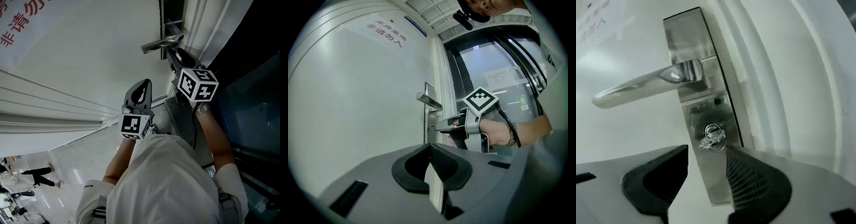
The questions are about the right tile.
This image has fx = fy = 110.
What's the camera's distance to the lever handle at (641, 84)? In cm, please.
8.2 centimeters
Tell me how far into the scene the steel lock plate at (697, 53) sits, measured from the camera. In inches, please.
5.3 inches
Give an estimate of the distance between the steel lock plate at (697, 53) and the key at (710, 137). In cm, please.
11.5 centimeters
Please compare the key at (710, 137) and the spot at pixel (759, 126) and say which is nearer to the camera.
the spot at pixel (759, 126)
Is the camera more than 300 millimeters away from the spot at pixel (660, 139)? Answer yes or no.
no
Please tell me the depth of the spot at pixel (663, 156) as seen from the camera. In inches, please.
3.1 inches
